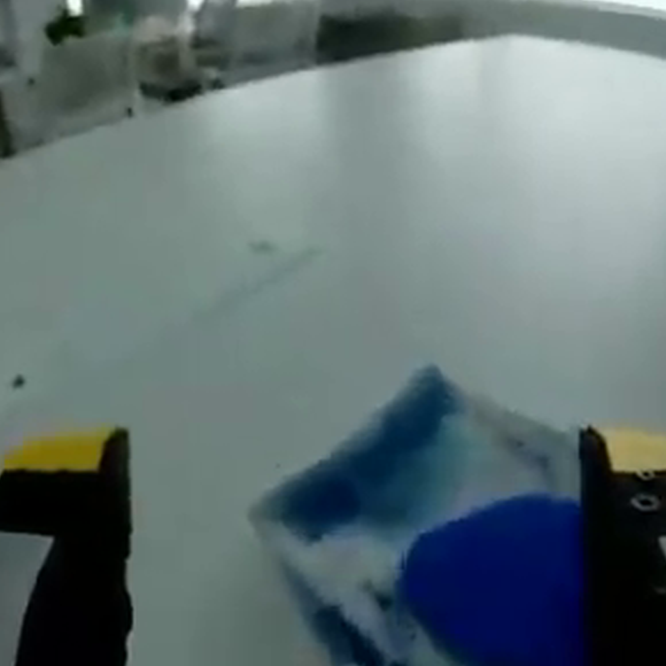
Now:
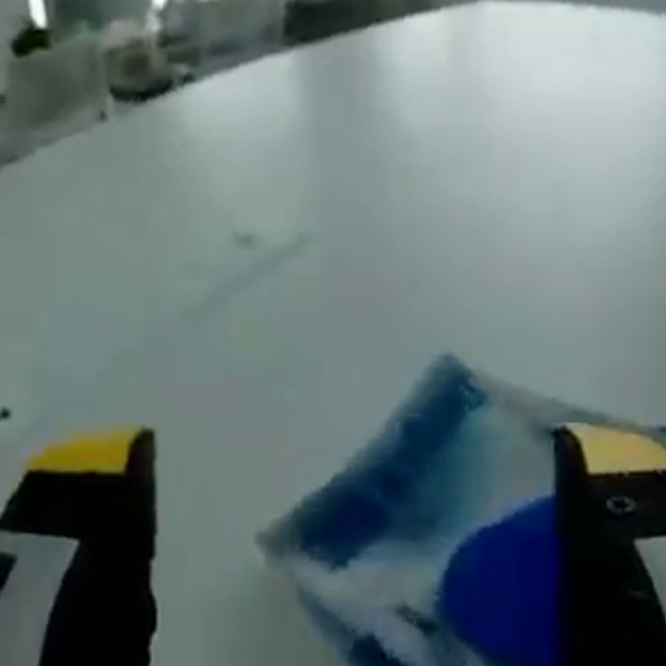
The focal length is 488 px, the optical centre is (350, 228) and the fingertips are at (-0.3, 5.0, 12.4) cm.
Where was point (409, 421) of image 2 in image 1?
[391, 420]
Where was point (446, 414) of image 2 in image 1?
[425, 418]
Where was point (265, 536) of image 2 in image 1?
[255, 507]
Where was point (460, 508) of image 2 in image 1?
[428, 501]
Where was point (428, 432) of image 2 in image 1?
[406, 432]
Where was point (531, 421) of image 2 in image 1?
[500, 431]
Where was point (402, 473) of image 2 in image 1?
[380, 465]
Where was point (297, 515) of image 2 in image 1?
[284, 490]
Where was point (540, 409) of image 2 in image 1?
[508, 422]
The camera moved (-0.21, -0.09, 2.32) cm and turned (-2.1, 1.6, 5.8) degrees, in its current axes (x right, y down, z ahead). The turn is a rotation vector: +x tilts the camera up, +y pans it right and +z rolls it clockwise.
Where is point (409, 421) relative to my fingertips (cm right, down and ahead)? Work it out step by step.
In image 1: (391, 420)
Lens distortion: small
Without the rotation = (391, 420) rotated by (2.1, -1.6, -5.8) degrees = (395, 395)
Disparity in y = 395 − 421 = -26 px
Pixels from centre = 395 − 228 = 167 px
Depth = (focal length × move down − pixels from centre × move ahead) / disparity = (488 × (-0.09) − 167 × 2.32) / (-26) = (-43.92 − 387.44) / (-26) = -431.36 / (-26) = 16.6 cm
Right of the camera ≈ 2.2 cm
Down from the camera ≈ 7.0 cm
Offset = (right, down, depth) − fingertips = (2.2, 7.0, 16.6) − (-0.3, 5.0, 12.4) = (2.5, 2.0, 4.2) cm
Between the fingers? no
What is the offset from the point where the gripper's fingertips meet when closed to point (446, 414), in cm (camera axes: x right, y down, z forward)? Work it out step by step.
In image 1: (425, 418)
Lens distortion: large, but it has little effect on this depth
Without the rotation = (425, 418) rotated by (2.1, -1.6, -5.8) degrees = (428, 389)
Disparity in y = 389 − 414 = -25 px
Pixels from centre = 389 − 228 = 161 px
Depth = (focal length × move down − pixels from centre × move ahead) / disparity = (488 × (-0.09) − 161 × 2.32) / (-25) = (-43.92 − 373.52) / (-25) = -417.44 / (-25) = 16.7 cm
Right of the camera ≈ 3.5 cm
Down from the camera ≈ 6.8 cm
Offset = (right, down, depth) − fingertips = (3.5, 6.8, 16.7) − (-0.3, 5.0, 12.4) = (3.8, 1.8, 4.3) cm
Between the fingers? no
